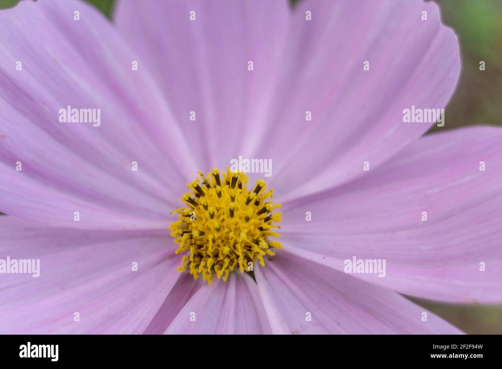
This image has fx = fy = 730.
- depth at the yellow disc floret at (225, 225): 8.5 cm
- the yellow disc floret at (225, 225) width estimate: 1.2 cm
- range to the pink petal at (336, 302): 8.4 cm
